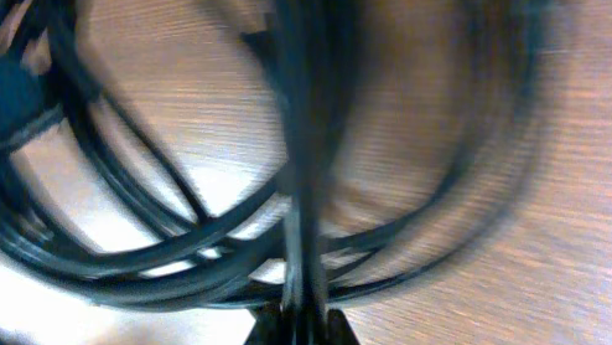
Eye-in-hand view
(1) Report the depth value at point 594,281.
A: 115 millimeters
B: 241 millimeters
Solution: A
(2) Point 357,103 — depth?
A: 69 millimeters
B: 145 millimeters
Solution: B
(3) Estimate depth: point 92,32.
A: 379 millimeters
B: 134 millimeters
C: 225 millimeters
Solution: C
(4) Need depth of point 338,3 from the camera.
A: 139 millimeters
B: 52 millimeters
C: 85 millimeters
D: 32 millimeters
Solution: A
